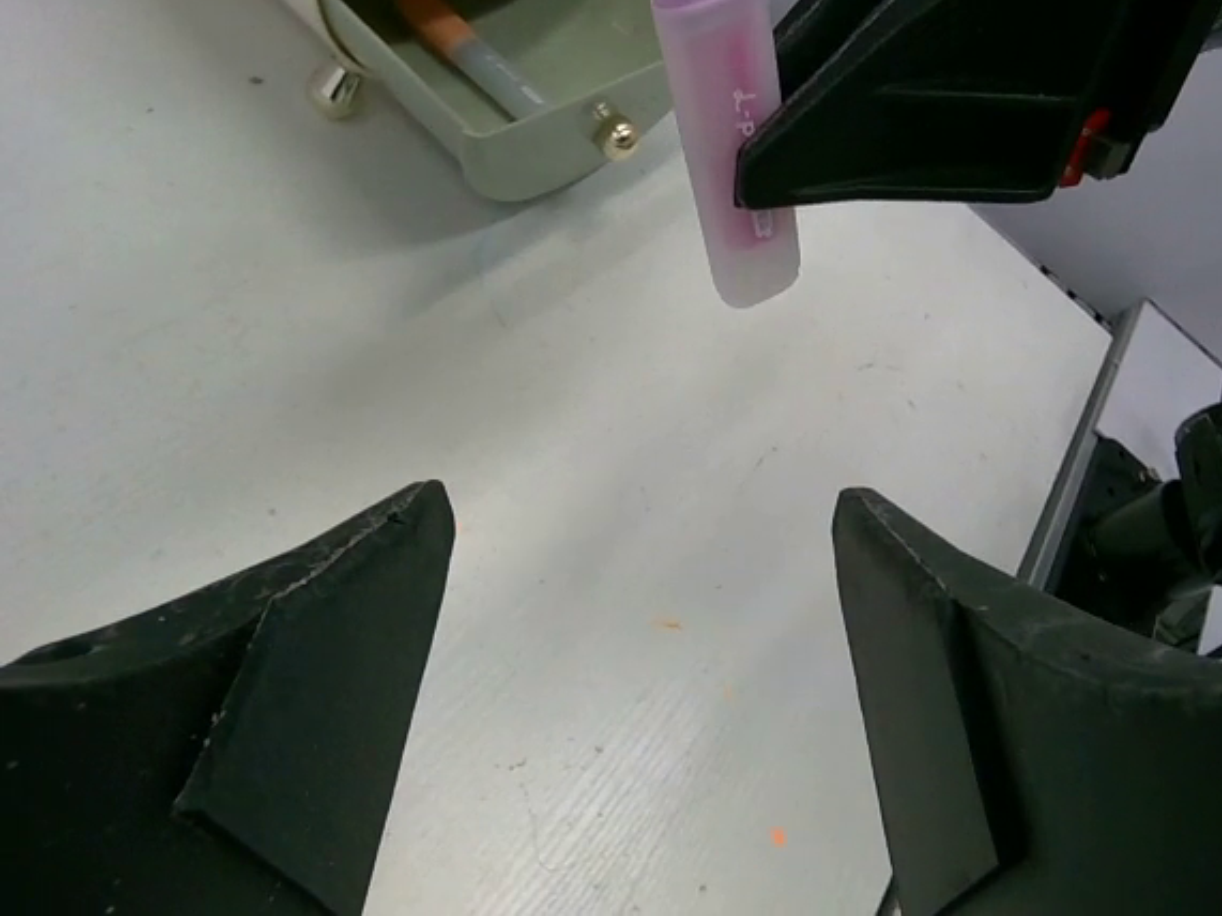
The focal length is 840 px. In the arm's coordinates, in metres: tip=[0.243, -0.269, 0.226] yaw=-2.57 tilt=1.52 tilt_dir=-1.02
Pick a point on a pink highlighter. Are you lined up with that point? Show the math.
Pink highlighter: pixel (711, 5)
Spot straight below the gripper: (416, 763)
Offset right in the image ≈ -0.009 m, after correcting for the viewing angle (in raw pixels, the point is right of the landing spot)
Offset up in the image ≈ 0.078 m
Image right, in the arm's axes = (cos(yaw), sin(yaw)) = (cos(-2.57), sin(-2.57)) = (-0.841, -0.541)
Image up, in the arm's axes = (-sin(yaw), cos(yaw)) = (0.541, -0.841)
Move = offset right × image right + offset up × image up = -0.009 × (-0.841, -0.541) + 0.078 × (0.541, -0.841) = (0.050, -0.061) m
Target = tip + move = (0.243, -0.269) + (0.050, -0.061) = (0.293, -0.330) m
Length of the move = √(0.050² + (-0.061)²) = 0.079 m
Lined up (within 0.02 m)? 0.079 ≥ 0.02, so no
